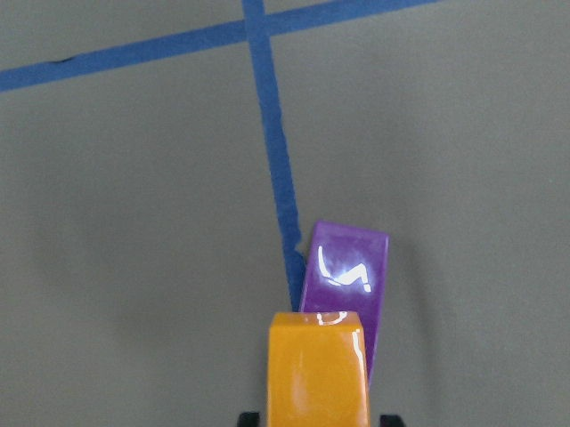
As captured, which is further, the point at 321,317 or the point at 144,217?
the point at 144,217

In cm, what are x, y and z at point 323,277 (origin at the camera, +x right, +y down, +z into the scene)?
(1.7, 3.0, 18.5)

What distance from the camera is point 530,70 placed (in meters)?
0.18

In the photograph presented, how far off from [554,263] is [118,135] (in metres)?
0.21

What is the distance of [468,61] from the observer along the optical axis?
181 millimetres

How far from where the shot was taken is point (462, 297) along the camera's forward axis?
18.6 centimetres

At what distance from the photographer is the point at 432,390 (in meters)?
0.19

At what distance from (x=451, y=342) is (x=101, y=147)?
0.19 m

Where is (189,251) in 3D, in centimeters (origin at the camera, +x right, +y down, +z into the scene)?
(-4.6, 1.9, 19.5)

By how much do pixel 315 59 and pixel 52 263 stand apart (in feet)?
0.52

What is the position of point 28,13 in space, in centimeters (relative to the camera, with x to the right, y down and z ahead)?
(-12.4, -9.6, 19.7)

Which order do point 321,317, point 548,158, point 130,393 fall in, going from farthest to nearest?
point 130,393
point 548,158
point 321,317

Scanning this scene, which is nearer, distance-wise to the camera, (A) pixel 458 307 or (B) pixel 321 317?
(B) pixel 321 317

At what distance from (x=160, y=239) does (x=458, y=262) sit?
13.8 cm

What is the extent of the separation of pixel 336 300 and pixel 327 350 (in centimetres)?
5.5

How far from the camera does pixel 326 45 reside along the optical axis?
0.610ft

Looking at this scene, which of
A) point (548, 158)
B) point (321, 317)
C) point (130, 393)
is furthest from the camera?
point (130, 393)

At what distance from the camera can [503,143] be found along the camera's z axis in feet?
0.59

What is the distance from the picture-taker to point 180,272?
0.20m

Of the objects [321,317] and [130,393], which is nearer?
[321,317]

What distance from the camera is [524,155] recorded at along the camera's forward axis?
18.1 centimetres

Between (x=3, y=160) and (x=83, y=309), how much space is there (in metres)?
0.08

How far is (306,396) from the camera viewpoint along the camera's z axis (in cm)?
12.8
